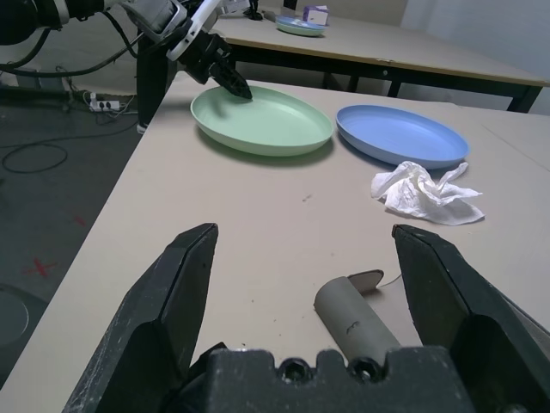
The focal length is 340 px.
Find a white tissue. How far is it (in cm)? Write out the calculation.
Position in the image: (407, 189)
Edge pixels: (371, 191), (478, 194)
Size in the image = sqrt((478 - 371)^2 + (194 - 191)^2) = 107 px
Real size: about 10.7 cm
Depth = focal length * real size / size in the image = 340 * 10.7 / 107 = 34.0 cm
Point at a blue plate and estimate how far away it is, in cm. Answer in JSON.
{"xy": [392, 135], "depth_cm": 51.7}
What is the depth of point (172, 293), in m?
0.084
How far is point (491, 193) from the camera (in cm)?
42.5
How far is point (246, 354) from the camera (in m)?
0.062
